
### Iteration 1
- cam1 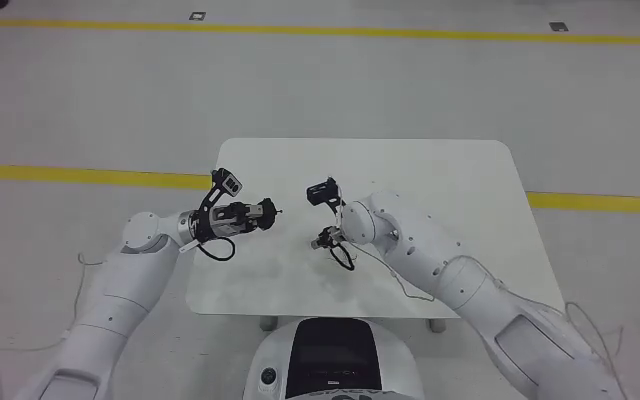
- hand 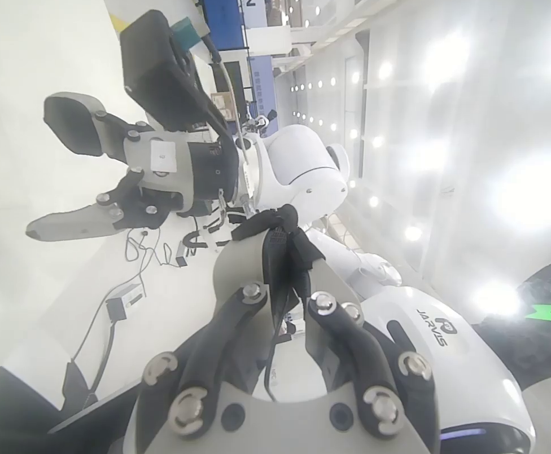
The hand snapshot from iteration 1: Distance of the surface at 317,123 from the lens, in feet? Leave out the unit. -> 23.8

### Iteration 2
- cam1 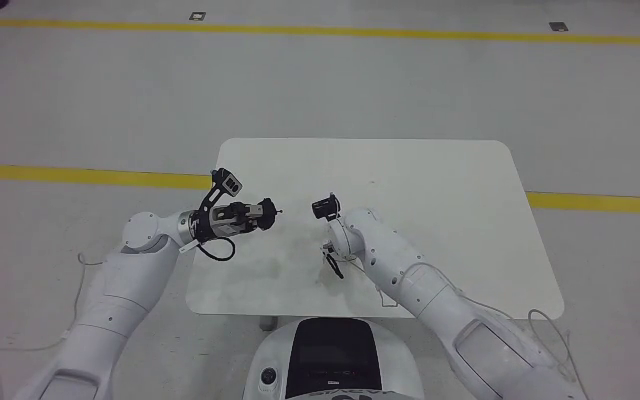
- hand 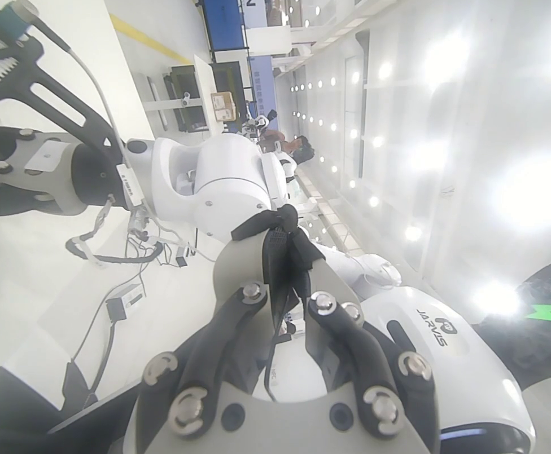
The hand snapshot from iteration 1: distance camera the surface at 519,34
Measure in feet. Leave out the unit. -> 10.5

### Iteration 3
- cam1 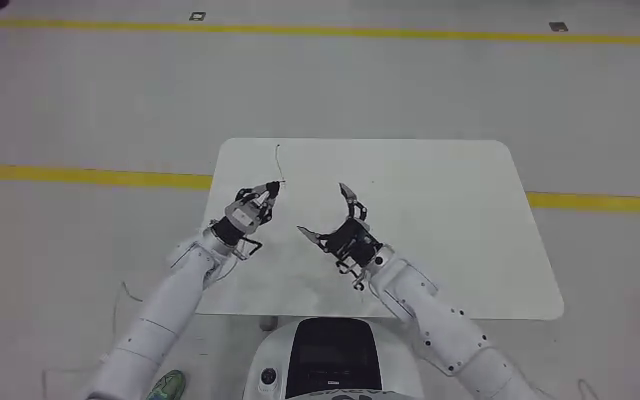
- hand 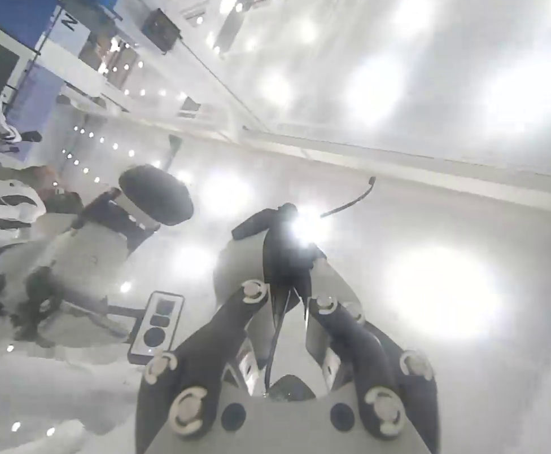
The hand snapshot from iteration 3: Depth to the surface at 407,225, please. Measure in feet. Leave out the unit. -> 7.1
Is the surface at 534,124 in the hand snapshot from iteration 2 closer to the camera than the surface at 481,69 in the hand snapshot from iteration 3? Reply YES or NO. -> NO.
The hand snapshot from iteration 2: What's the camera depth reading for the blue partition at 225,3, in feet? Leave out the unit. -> 17.2
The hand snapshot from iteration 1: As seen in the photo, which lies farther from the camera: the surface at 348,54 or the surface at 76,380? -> surface at 348,54
